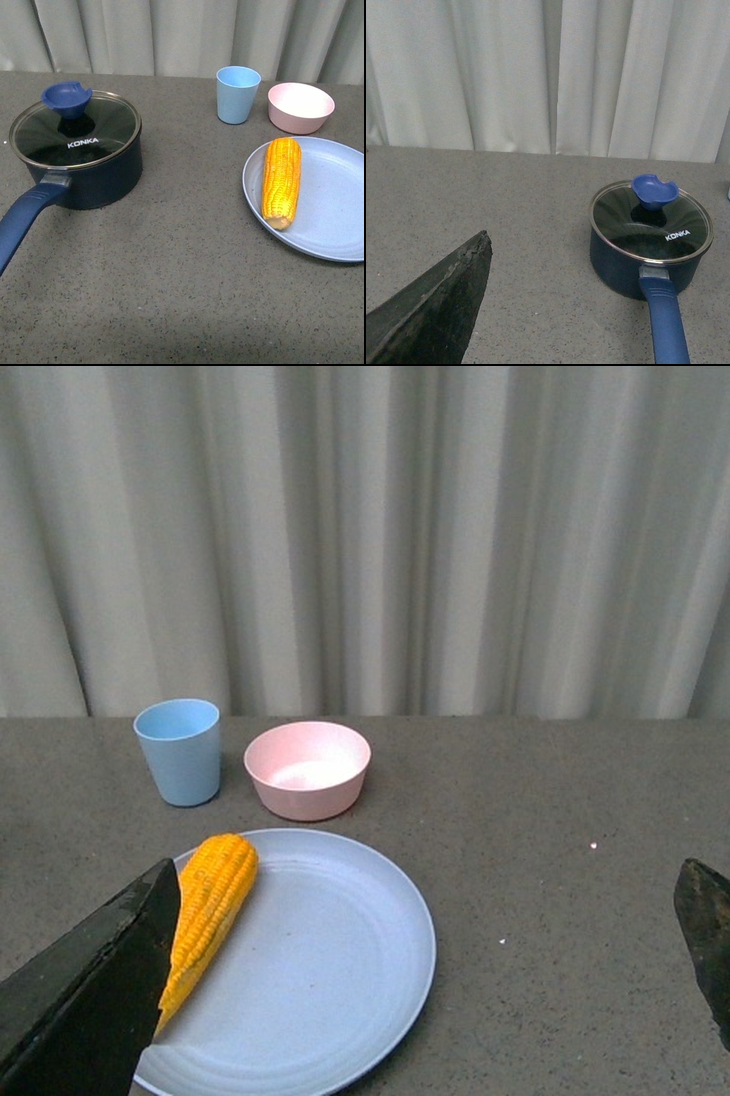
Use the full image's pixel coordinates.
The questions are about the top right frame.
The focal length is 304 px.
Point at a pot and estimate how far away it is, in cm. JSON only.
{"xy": [648, 261], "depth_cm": 35.0}
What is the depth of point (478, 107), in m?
0.679
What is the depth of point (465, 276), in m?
0.080
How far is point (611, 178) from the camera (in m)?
0.657
